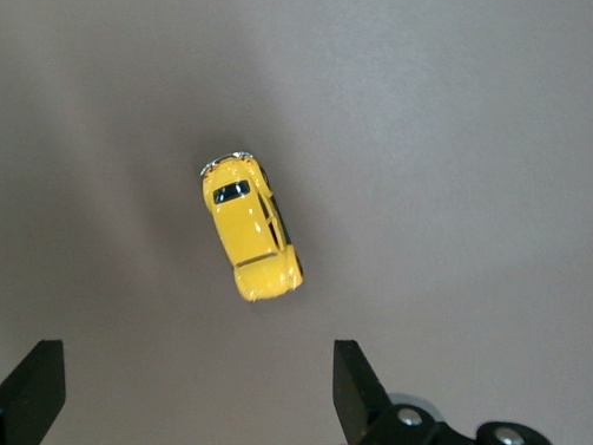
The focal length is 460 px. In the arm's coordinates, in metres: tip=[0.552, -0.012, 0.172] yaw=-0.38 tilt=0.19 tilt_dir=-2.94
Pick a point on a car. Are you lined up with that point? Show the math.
Car: pixel (239, 200)
Going straight down, the gripper lands at: (248, 227)
Gap right in the image ≈ -0.006 m
Gap up in the image ≈ 0.018 m
Image right, in the arm's axes = (cos(yaw), sin(yaw)) = (cos(-0.38), sin(-0.38)) = (0.929, -0.371)
Image up, in the arm's axes = (-sin(yaw), cos(yaw)) = (0.371, 0.929)
Move = gap right · image right + gap up · image up = -0.006 · (0.929, -0.371) + 0.018 · (0.371, 0.929) = (0.001, 0.019) m
New position = tip + move = (0.552, -0.012) + (0.001, 0.019) = (0.553, 0.007) m
Length of the move = √(0.001² + 0.019²) = 0.019 m
Lined up (within 0.02 m)? 0.019 < 0.02, so yes
